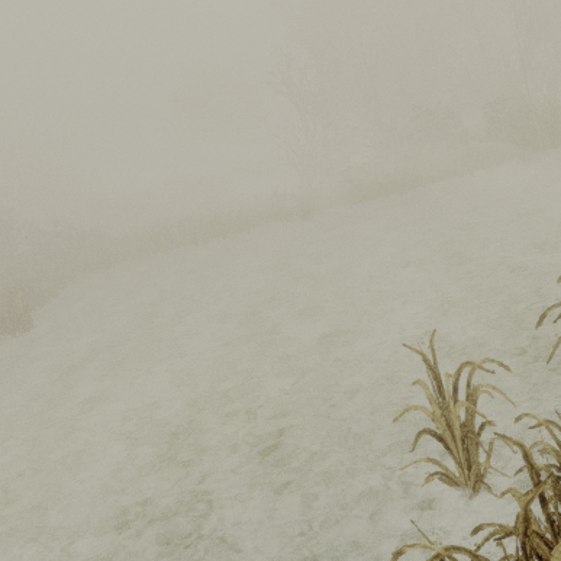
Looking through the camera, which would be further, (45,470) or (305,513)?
(45,470)

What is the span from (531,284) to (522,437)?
14.5 feet

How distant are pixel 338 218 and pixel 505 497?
19770 mm

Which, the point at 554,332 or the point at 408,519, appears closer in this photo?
the point at 408,519

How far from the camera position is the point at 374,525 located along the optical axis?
4.28 m

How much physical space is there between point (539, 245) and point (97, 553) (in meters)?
10.0

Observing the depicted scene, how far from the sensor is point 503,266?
9.60 meters

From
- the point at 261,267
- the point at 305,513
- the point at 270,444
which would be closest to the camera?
the point at 305,513

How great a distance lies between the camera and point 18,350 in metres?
18.7

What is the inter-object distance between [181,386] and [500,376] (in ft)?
20.7

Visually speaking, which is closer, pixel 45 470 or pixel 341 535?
pixel 341 535

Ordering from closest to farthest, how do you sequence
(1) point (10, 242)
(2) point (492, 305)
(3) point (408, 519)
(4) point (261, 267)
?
(3) point (408, 519) → (2) point (492, 305) → (4) point (261, 267) → (1) point (10, 242)

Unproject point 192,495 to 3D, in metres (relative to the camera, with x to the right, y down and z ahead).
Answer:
(-1.13, 2.79, 5.90)

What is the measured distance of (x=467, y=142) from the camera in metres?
20.7

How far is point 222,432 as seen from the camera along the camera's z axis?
7187 millimetres

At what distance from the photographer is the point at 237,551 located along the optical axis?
4646 mm

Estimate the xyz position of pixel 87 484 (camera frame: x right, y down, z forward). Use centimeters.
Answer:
(-295, 317, 716)

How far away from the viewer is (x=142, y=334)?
48.5 ft
